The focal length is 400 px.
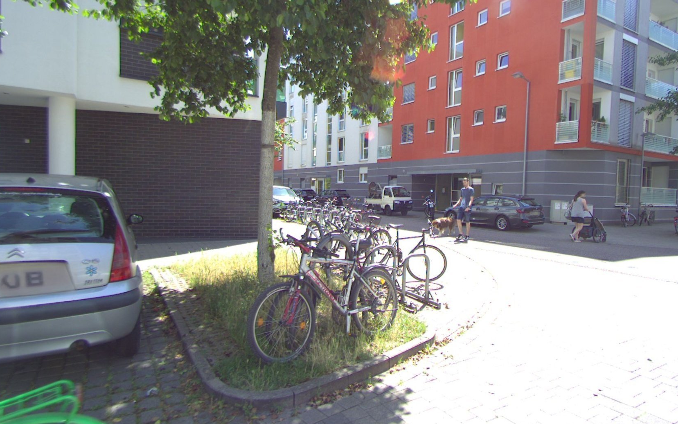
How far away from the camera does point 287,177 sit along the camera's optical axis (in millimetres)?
49004

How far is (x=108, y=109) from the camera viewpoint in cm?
996

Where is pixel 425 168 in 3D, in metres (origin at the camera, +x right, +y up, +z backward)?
(5.80, 2.79, -26.65)

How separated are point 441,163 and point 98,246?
24656mm

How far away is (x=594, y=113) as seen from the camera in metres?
21.3

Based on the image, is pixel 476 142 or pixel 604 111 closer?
pixel 604 111

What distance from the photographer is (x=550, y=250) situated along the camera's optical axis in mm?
9951

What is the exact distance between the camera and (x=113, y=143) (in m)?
10.0

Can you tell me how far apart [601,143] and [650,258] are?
12283 mm

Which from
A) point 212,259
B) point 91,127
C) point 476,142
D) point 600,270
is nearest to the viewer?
point 212,259

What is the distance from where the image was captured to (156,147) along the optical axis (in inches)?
403

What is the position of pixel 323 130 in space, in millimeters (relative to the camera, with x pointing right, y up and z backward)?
(-1541, 7857, -40457)

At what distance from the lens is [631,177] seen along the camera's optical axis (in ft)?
68.8

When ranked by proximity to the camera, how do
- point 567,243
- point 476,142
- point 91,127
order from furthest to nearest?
point 476,142 > point 567,243 > point 91,127

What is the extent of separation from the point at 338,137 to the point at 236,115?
28.2 m

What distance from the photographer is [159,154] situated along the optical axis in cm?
1025

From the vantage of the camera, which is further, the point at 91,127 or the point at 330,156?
the point at 330,156

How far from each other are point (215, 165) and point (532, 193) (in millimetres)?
16522

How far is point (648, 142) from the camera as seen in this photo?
2173 centimetres

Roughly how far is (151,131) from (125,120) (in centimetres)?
64

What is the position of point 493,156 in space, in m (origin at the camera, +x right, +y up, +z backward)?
(8.76, 3.03, -22.58)

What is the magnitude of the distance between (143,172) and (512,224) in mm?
14632

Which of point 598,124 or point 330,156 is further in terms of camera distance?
point 330,156
